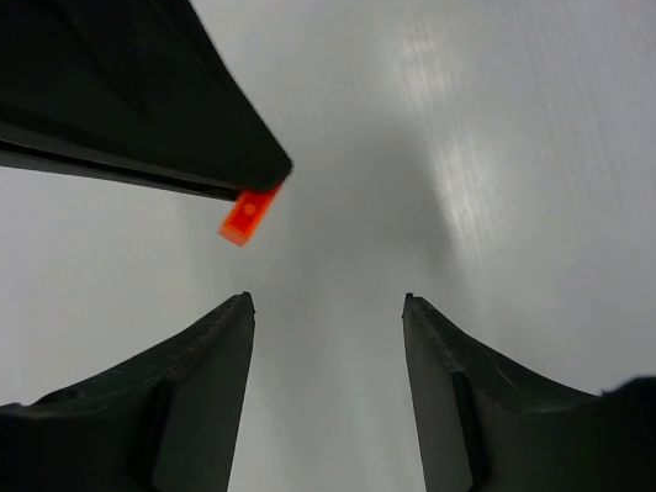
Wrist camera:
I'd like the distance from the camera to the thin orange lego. 13.0 centimetres
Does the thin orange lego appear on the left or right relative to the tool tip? left
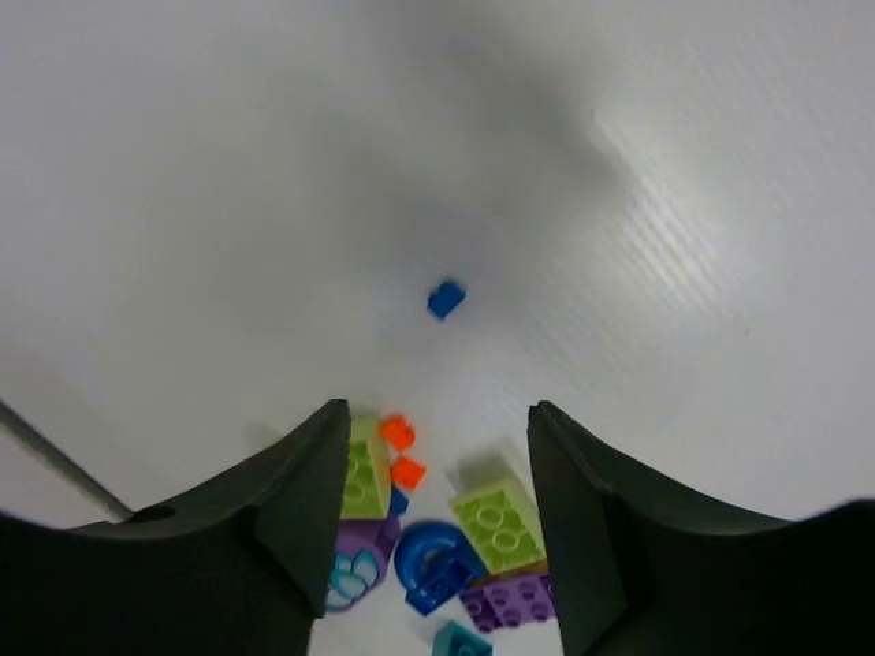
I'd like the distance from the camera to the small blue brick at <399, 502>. 28.9 centimetres
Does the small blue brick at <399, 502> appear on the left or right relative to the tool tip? left
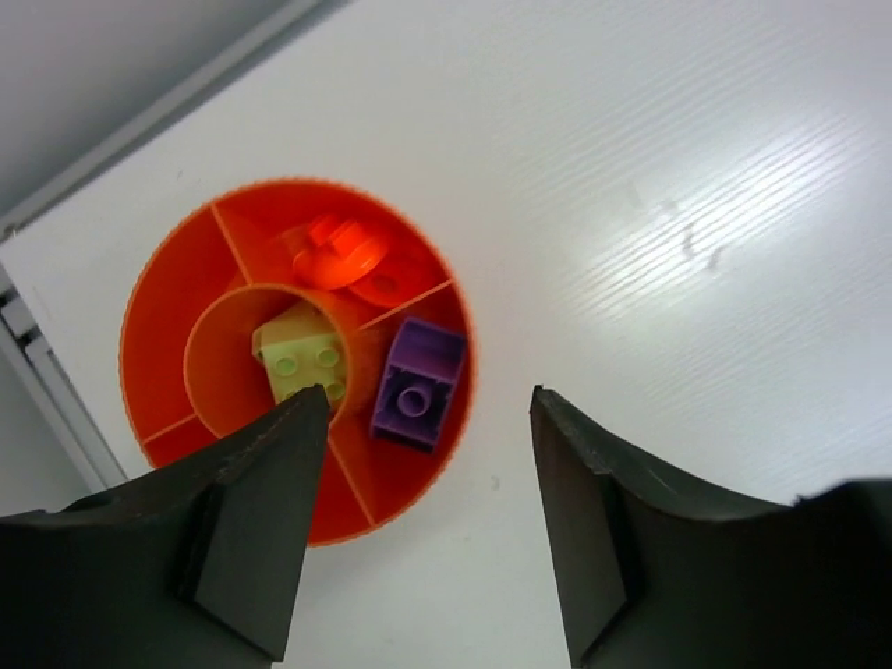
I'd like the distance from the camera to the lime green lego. 21.0 centimetres
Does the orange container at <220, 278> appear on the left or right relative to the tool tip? left
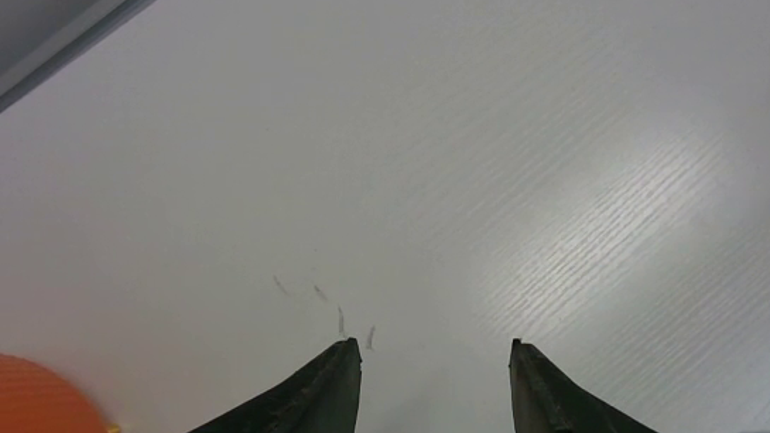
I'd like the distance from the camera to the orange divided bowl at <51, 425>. 23.5 centimetres
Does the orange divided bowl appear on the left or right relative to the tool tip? left
